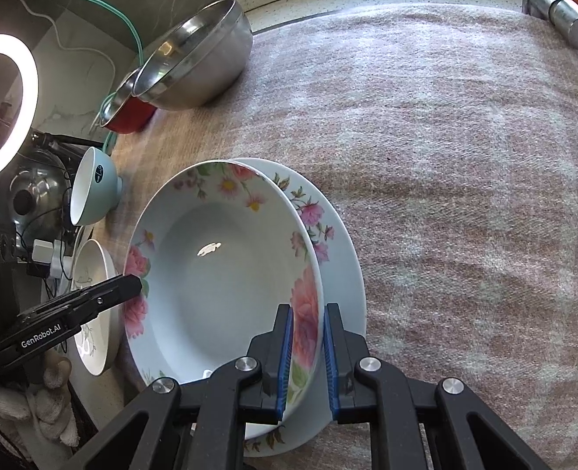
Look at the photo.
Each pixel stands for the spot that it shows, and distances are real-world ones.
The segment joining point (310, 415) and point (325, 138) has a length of 16.9 cm.
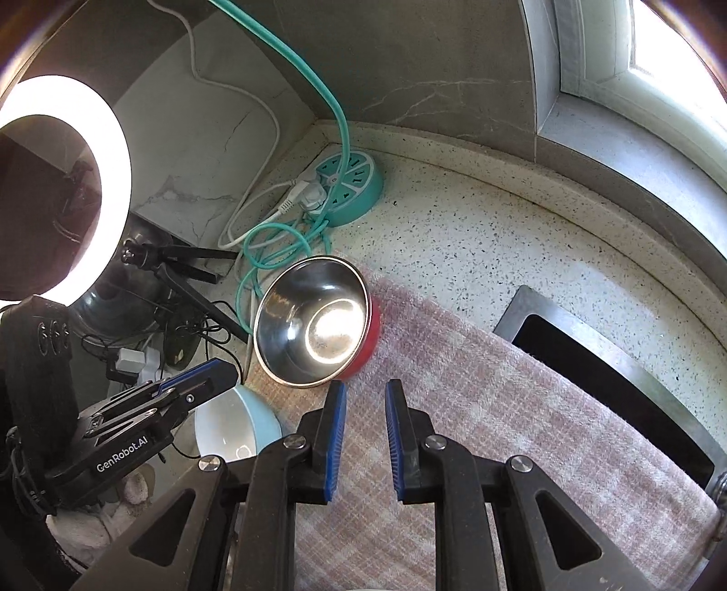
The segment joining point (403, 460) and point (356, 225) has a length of 30.9 cm.
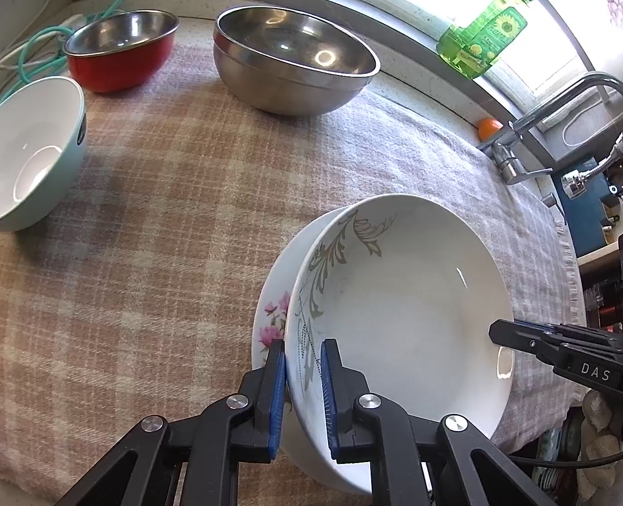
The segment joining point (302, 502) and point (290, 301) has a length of 14.3 cm.
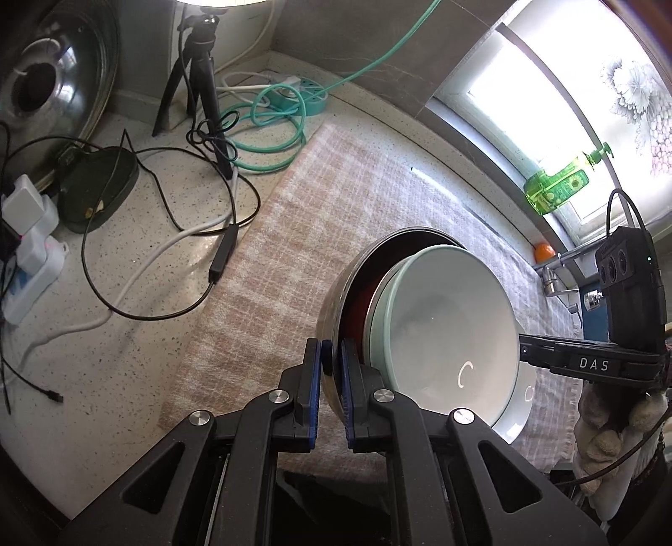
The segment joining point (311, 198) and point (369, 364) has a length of 22.7 cm.
